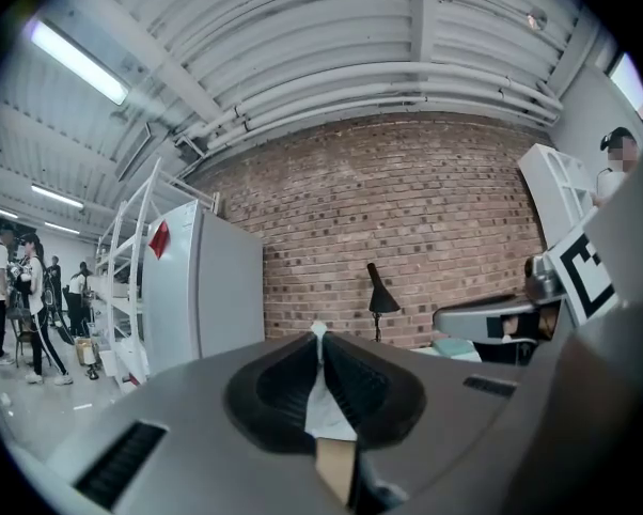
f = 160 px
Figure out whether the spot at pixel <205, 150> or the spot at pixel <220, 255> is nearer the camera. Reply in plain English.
the spot at pixel <220, 255>
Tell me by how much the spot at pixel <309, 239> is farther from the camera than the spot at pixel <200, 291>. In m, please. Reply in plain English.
0.500 metres.
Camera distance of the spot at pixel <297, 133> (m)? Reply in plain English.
It's about 1.248 metres away.
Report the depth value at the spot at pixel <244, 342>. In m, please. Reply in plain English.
I'd say 0.752 metres.
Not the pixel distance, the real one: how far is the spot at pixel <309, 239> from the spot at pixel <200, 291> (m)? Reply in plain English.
Somewhere around 0.692 metres.
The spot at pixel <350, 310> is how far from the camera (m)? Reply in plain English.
0.921 metres.
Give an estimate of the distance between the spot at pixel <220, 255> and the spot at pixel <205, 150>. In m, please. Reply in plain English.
Around 1.402 metres.
